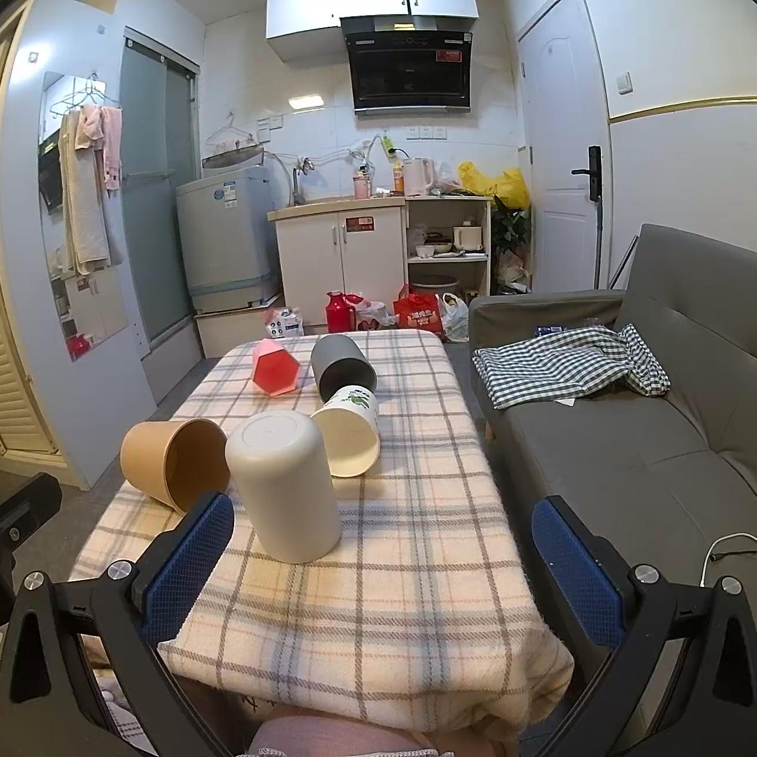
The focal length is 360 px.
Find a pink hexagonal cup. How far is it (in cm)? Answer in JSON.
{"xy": [276, 369], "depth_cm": 47.6}
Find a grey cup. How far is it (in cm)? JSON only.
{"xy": [338, 361], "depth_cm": 41.0}
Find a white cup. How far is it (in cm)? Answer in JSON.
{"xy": [347, 421], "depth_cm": 31.9}
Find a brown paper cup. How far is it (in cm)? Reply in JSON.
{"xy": [179, 458], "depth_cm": 34.1}
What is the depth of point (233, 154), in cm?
181.1
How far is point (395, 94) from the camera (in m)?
1.65
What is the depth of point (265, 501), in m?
0.22
